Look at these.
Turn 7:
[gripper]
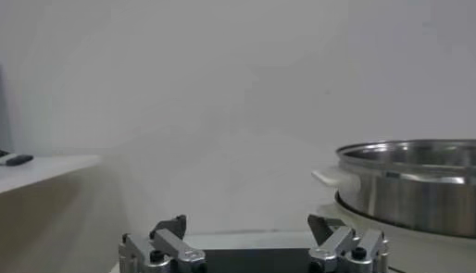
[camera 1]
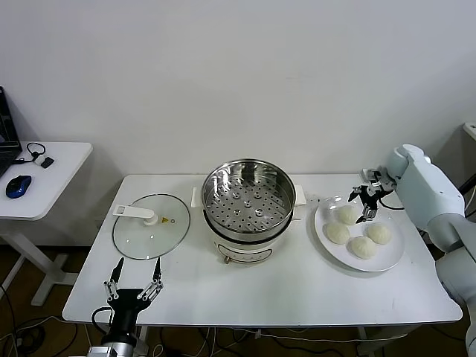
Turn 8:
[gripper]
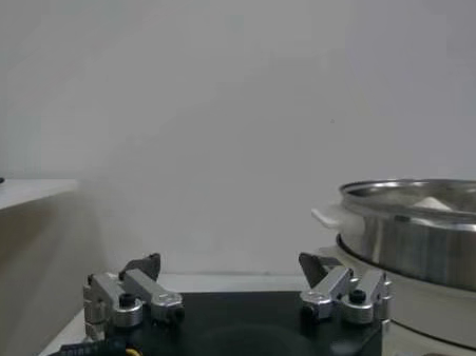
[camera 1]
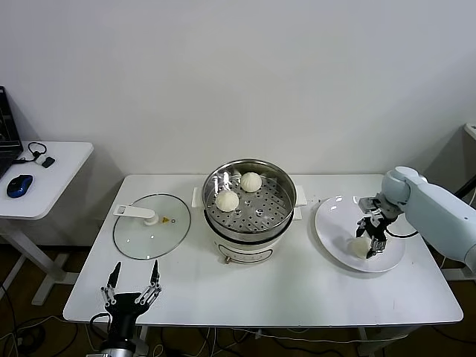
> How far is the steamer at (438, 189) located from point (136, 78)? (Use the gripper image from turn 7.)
Approximately 61.5 cm.
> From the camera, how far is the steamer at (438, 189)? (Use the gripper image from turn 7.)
Approximately 31.1 cm.
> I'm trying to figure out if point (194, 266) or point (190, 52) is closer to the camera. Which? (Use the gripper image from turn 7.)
Point (194, 266).
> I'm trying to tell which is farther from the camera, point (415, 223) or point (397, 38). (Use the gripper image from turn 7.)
Point (397, 38).
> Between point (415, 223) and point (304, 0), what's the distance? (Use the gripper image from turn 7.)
Approximately 53.4 cm.
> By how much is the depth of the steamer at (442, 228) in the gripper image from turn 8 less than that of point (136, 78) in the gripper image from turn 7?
36.8 cm.
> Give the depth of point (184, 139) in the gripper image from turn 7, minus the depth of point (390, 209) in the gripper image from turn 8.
34.1 cm.
